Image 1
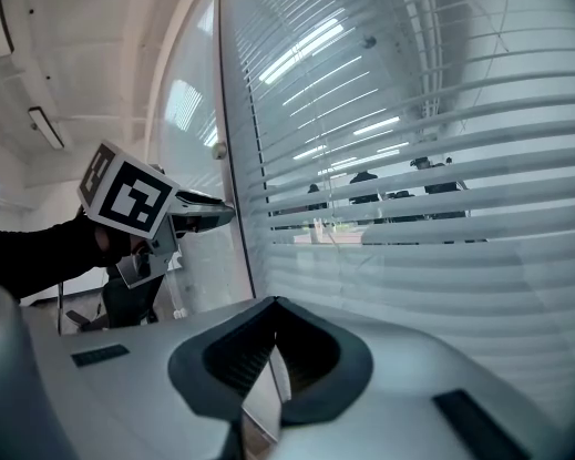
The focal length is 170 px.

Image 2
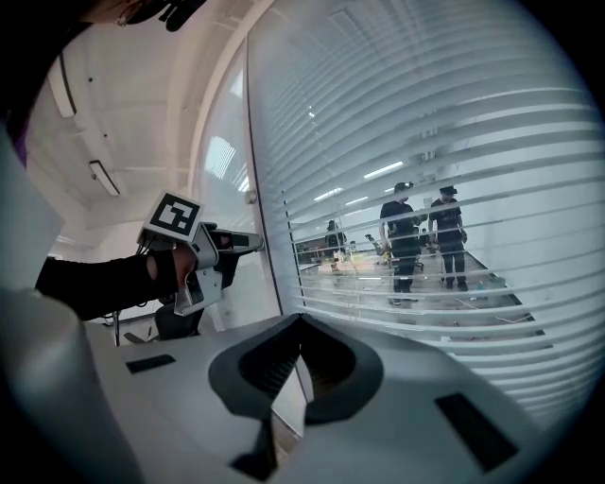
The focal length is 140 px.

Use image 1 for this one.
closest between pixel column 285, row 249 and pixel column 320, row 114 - pixel column 320, row 114
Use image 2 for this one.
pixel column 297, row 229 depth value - 10in
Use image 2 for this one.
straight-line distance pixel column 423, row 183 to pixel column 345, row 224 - 4in
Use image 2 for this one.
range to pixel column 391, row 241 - 6in
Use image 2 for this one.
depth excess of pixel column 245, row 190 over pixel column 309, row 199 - 5in
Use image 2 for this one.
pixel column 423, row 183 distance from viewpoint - 4in
